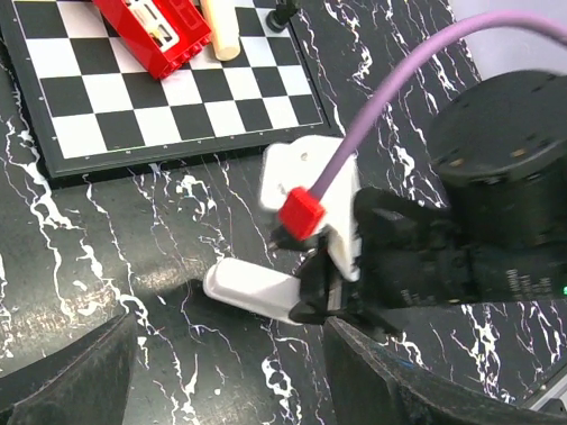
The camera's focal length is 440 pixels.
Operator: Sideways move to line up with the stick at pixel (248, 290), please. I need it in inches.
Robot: right by 0.5 inches
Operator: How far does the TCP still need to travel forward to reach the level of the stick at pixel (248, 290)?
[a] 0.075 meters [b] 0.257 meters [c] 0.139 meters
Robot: c
